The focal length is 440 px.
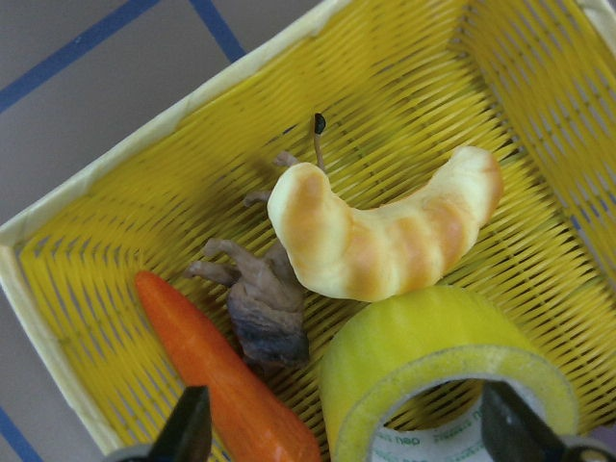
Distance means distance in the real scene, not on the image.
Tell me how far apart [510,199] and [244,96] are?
15.4 cm

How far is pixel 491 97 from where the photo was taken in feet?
0.795

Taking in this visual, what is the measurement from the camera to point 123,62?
0.242m

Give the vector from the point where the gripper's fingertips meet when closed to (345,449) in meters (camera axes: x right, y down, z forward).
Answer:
(0.003, 0.034, 0.030)

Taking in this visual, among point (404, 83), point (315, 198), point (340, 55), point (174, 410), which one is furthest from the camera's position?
point (404, 83)

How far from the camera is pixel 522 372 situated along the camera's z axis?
18.2cm

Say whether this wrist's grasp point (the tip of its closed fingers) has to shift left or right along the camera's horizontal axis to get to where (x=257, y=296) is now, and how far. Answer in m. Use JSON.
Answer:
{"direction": "left", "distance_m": 0.038}

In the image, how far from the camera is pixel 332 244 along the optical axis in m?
0.187

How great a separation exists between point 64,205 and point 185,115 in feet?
0.221

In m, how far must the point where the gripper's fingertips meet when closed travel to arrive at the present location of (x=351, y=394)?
0.032

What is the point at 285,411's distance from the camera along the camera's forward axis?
0.764 feet

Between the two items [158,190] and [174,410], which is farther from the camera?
[158,190]

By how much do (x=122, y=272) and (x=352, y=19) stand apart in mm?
171

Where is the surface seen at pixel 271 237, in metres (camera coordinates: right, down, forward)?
(-0.024, 0.005, 0.249)

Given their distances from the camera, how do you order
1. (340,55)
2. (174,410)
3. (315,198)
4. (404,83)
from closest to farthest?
(174,410) < (315,198) < (340,55) < (404,83)

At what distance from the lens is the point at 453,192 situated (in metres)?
0.213

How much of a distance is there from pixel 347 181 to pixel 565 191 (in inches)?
4.63

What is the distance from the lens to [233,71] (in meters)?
0.190

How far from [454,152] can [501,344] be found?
96 millimetres

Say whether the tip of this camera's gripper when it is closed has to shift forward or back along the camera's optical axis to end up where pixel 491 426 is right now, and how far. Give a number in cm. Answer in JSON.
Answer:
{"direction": "back", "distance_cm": 2.2}

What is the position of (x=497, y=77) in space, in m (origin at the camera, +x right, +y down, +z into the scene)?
(0.097, -0.080, 0.235)

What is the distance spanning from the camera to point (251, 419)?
223 mm

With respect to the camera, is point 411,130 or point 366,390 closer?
point 366,390

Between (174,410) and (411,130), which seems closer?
(174,410)

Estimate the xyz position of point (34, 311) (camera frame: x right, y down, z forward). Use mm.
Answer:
(-124, 37, 196)

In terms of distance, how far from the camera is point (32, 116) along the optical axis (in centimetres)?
24.3

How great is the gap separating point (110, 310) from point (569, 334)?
0.820ft
